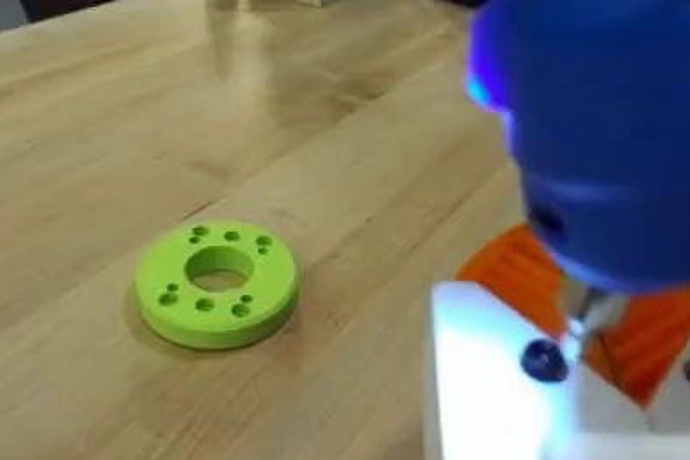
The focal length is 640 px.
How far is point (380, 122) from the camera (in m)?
0.563
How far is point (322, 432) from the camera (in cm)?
31.3
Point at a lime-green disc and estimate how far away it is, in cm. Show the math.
Pixel: (204, 318)
Edge pixels: (136, 285), (295, 285)
Size in the image = 295 - 136 = 159 px
Real size ~ 8.5 cm
Distance from the camera = focal length * real size / size in the image = 640 * 8.5 / 159 = 34.2 cm
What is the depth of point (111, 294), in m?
0.364
